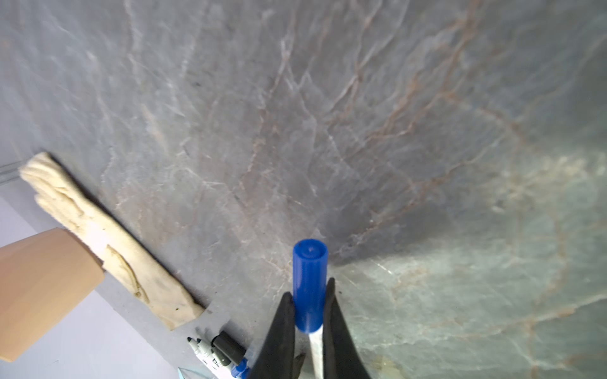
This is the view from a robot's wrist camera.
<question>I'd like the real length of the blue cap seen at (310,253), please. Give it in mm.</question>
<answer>39 mm</answer>
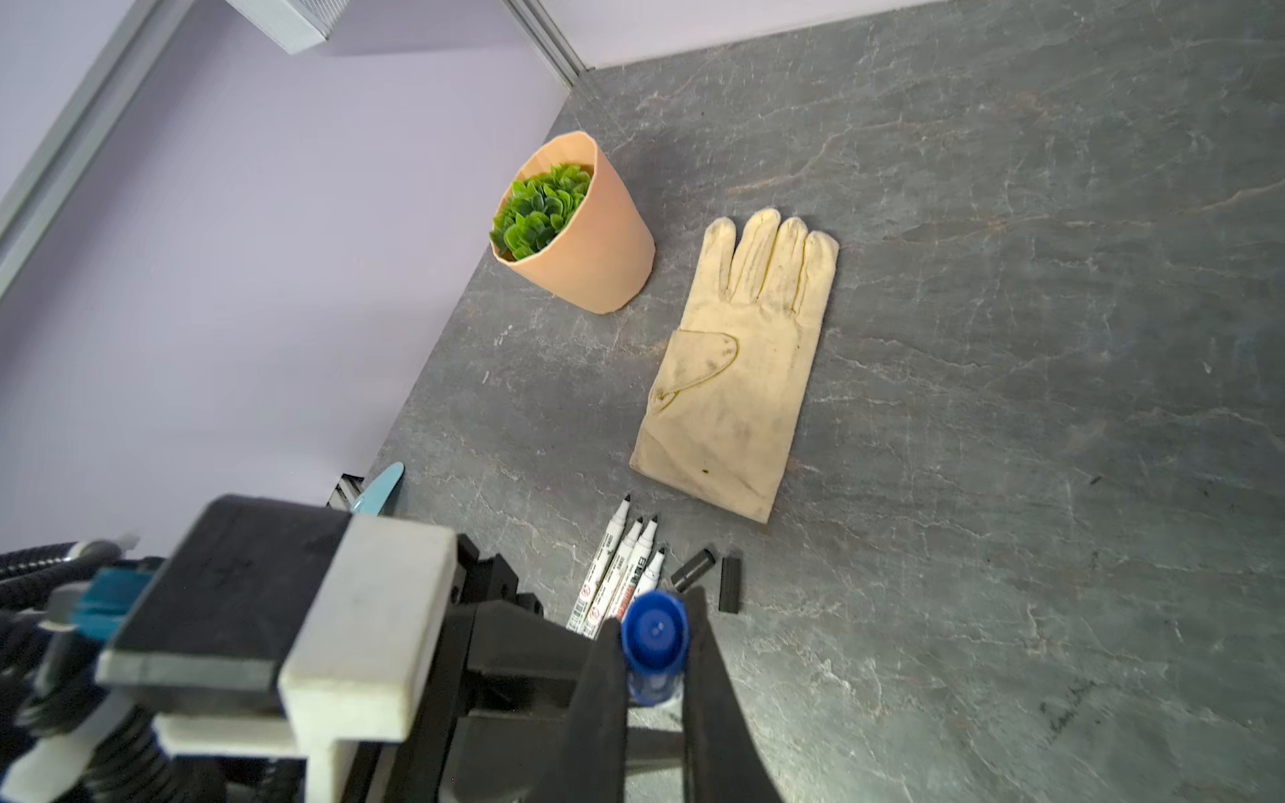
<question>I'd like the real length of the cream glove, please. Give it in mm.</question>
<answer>233 mm</answer>
